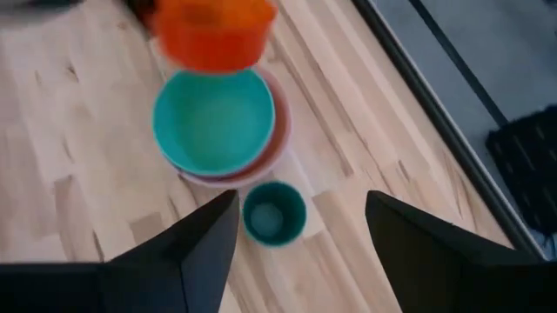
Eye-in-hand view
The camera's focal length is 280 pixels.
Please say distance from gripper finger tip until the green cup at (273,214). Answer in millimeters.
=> Estimated at 312 mm.
